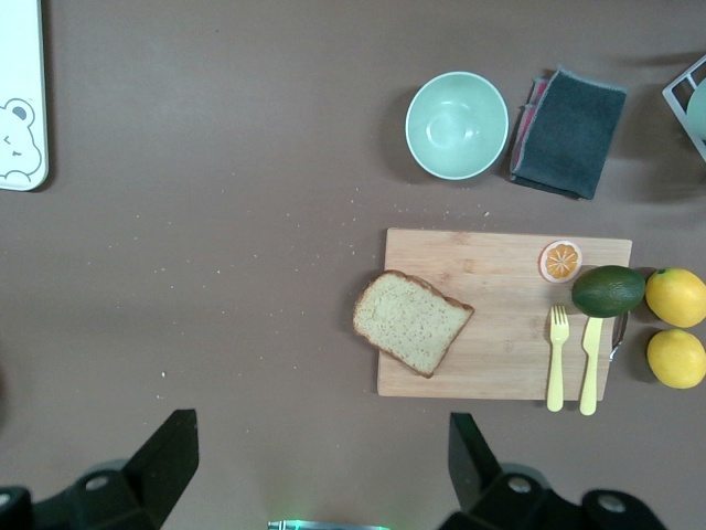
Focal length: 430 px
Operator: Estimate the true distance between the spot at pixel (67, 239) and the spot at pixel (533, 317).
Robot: ~63.7 cm
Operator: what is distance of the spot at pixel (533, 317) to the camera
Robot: ~58.5 cm
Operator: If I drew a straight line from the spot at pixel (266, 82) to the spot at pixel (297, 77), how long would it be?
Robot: ~3.9 cm
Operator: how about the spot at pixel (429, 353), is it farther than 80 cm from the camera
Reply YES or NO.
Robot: NO
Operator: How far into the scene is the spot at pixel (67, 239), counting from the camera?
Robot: ~56.4 cm
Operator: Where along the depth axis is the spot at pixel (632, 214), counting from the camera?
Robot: ~57.2 cm
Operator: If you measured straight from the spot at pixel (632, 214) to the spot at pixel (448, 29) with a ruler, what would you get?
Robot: ~34.5 cm
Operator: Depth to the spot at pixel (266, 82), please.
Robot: ~52.8 cm
